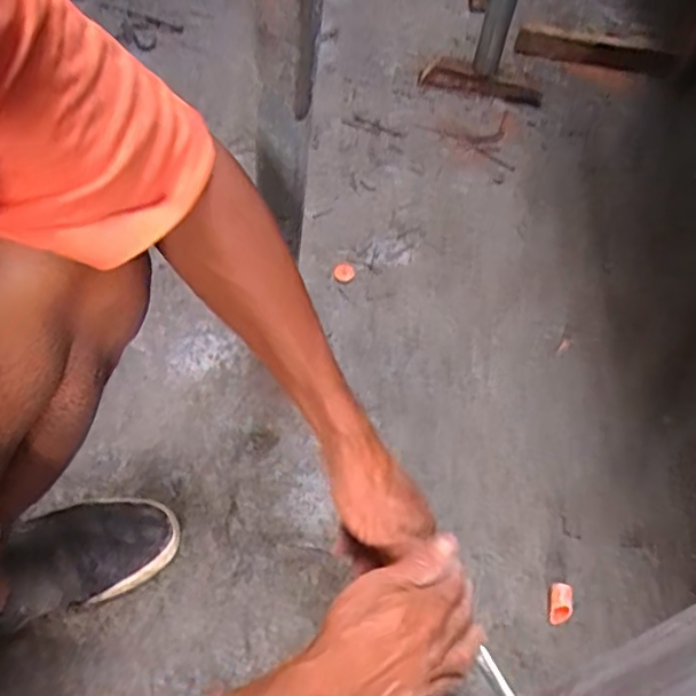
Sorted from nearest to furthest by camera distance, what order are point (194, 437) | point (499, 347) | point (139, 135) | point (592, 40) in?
point (139, 135), point (194, 437), point (499, 347), point (592, 40)

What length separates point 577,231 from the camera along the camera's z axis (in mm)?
1007

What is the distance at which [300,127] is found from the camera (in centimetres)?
50.7

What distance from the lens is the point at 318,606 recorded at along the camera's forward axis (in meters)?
0.64

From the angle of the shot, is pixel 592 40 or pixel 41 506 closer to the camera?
pixel 41 506

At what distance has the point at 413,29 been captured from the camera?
4.185ft

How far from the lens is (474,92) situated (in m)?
1.16

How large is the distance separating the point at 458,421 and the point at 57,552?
17.50 inches

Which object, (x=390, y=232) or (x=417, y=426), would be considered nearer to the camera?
(x=417, y=426)

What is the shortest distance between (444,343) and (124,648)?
491 mm

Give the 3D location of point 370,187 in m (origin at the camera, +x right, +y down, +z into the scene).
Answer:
(0.034, -0.247, 1.010)

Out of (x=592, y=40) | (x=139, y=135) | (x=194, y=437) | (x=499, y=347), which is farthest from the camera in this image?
(x=592, y=40)

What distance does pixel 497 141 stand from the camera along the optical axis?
1111 mm

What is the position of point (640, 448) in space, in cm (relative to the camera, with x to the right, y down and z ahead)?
(35.1, 12.0, 79.0)

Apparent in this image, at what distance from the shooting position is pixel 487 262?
3.056ft

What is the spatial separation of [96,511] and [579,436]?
1.757 ft

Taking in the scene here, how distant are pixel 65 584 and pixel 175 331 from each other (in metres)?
0.33

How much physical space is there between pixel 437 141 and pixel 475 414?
1.723ft

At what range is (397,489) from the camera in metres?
0.50

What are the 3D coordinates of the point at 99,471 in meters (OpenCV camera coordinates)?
(-0.266, 0.131, 0.702)

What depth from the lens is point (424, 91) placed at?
1.16 m

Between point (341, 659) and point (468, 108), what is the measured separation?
996 mm

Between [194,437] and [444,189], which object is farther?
[444,189]
